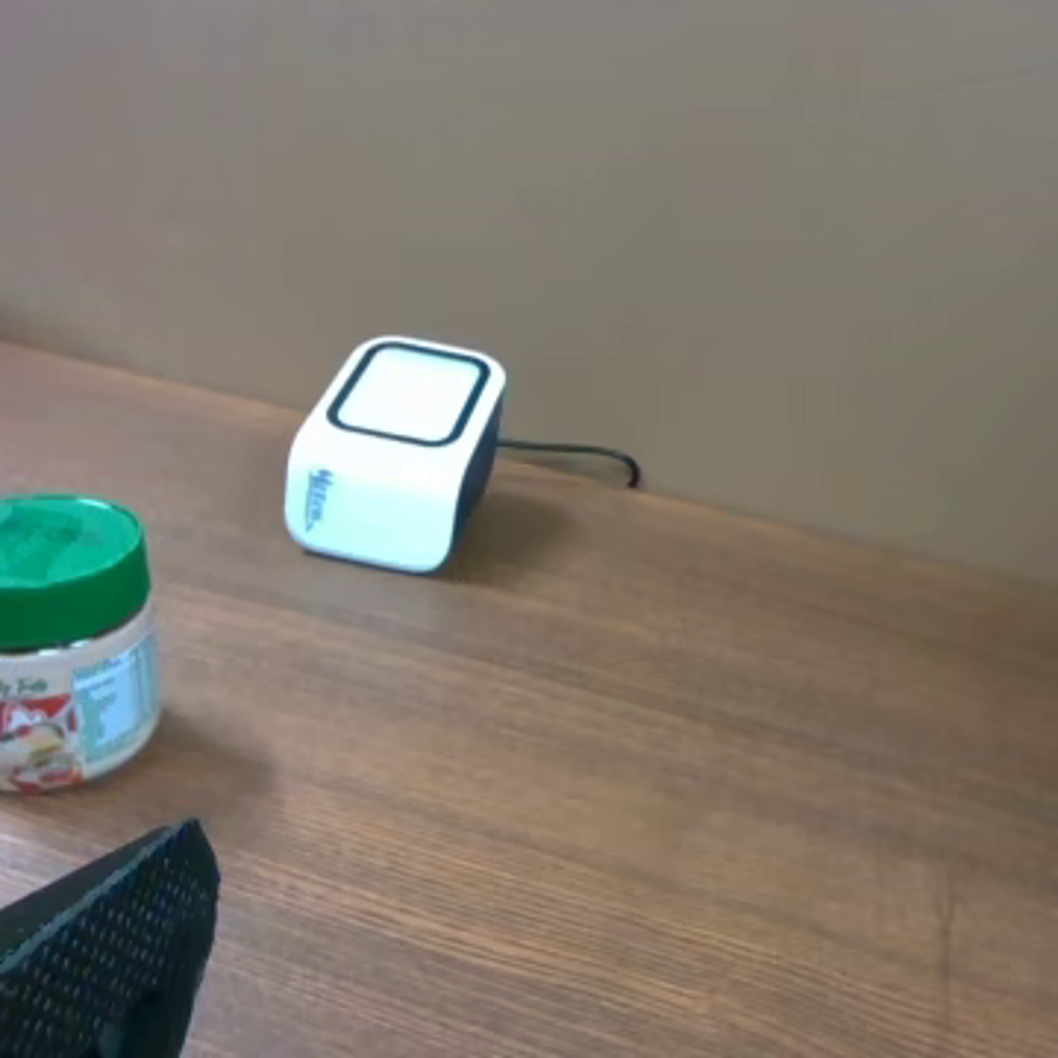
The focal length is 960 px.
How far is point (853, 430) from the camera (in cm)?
60.5
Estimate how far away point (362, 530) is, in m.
0.486
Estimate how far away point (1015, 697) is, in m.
0.489
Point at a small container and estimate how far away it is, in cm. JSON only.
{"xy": [30, 586], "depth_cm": 29.2}
